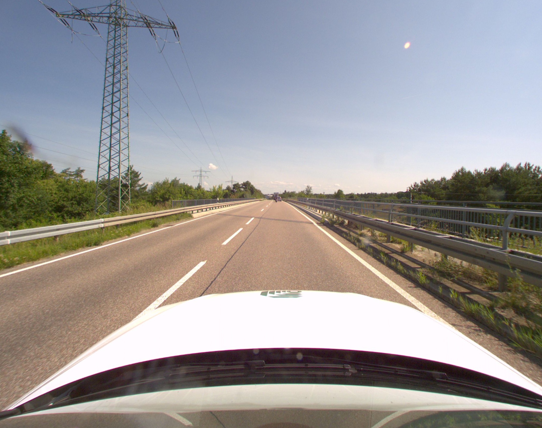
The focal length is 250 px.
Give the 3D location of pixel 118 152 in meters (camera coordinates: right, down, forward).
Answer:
(-21.86, -8.71, 36.34)

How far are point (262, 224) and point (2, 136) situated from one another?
14.1 m

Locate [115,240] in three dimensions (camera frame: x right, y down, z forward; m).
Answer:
(-5.71, 0.95, 9.55)

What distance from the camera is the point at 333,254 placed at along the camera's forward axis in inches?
267

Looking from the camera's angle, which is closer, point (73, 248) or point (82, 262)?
point (82, 262)

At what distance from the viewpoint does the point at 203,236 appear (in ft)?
33.8

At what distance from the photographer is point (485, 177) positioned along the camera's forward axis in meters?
44.6

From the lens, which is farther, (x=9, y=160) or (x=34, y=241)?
(x=9, y=160)

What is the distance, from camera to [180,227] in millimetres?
13726

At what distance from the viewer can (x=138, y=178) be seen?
2229 inches

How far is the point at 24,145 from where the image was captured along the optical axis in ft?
42.7

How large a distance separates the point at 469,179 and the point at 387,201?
45.2 m

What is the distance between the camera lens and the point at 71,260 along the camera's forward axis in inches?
269

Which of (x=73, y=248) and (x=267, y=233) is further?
(x=267, y=233)

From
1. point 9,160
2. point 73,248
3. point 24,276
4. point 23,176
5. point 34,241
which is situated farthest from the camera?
point 23,176

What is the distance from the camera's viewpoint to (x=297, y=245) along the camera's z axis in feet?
26.8

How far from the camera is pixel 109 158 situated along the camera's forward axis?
36.3 metres

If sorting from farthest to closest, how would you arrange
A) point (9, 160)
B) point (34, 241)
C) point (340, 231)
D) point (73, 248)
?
point (9, 160)
point (340, 231)
point (73, 248)
point (34, 241)

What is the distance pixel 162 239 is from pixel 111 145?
3398 centimetres

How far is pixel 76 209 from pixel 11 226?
7439 mm

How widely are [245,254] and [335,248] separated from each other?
266 centimetres

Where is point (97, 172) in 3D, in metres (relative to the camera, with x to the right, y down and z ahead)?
(-23.01, -5.46, 33.76)

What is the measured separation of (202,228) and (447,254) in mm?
10498
